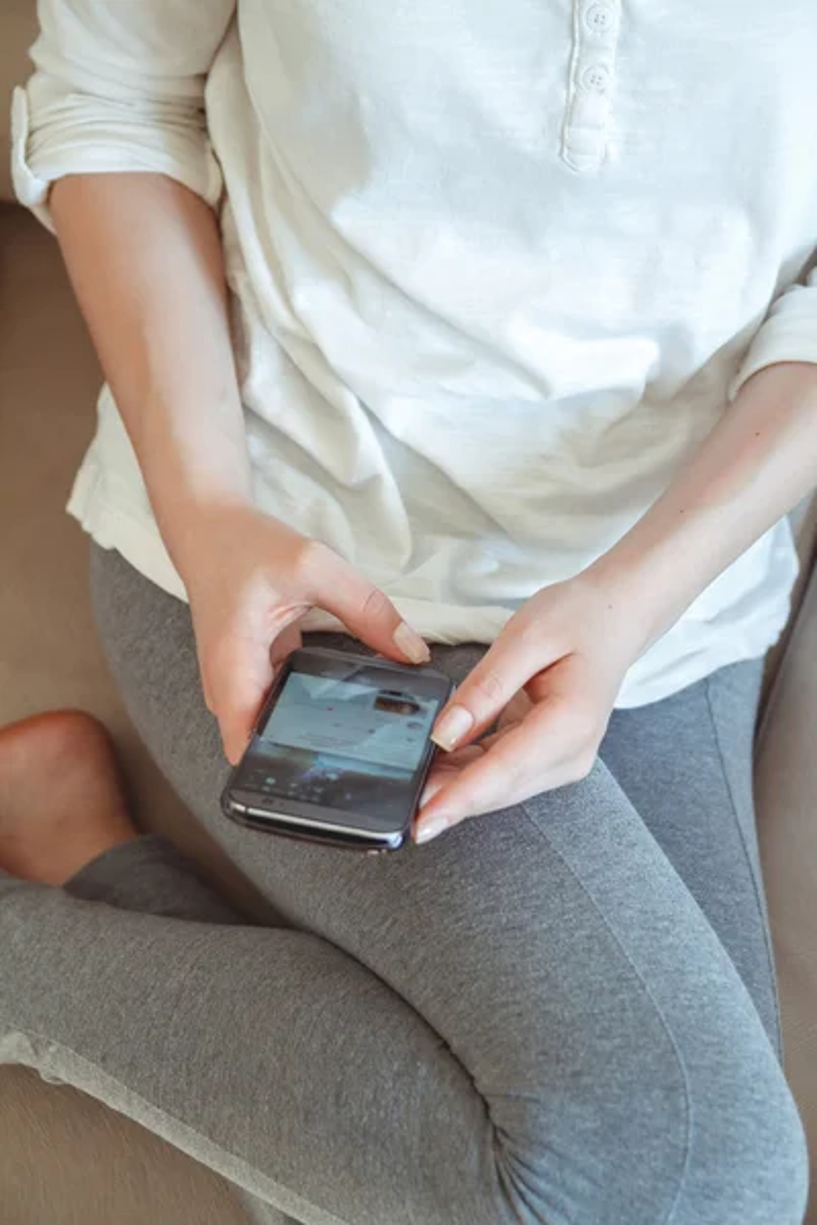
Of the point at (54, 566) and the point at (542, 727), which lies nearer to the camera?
the point at (542, 727)
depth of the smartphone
roughly 95.4 centimeters
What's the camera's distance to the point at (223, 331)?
roughly 112.2 centimeters
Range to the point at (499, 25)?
roughly 97.4 centimeters
